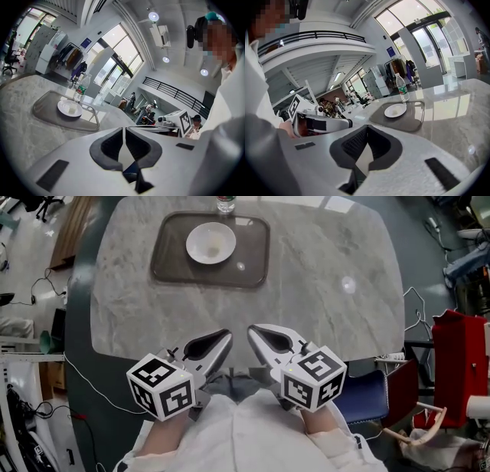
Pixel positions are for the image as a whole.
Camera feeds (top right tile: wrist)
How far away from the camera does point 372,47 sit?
258.2 centimetres

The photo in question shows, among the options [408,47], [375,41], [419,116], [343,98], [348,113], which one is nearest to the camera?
[419,116]

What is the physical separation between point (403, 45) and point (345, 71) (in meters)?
3.951

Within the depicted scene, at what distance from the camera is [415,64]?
1.121 m

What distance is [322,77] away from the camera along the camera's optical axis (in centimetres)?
283.1

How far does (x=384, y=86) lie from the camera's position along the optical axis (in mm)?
2914

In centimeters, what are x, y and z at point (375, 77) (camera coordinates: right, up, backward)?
(45.3, 110.7, -311.0)

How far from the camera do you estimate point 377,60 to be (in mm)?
2987

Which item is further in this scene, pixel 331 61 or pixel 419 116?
pixel 331 61

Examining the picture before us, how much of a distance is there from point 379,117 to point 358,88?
4828mm

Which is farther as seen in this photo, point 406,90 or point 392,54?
point 392,54

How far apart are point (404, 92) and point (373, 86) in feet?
10.431

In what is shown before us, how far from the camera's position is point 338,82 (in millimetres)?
4682

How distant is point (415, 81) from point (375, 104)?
269.9cm

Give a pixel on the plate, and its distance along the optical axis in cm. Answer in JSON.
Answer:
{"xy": [394, 110], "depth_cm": 40.0}

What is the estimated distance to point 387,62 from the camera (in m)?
2.620

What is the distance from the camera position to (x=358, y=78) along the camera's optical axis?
4.786 m

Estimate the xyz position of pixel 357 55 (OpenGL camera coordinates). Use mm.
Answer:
(-541, 2315, -2790)
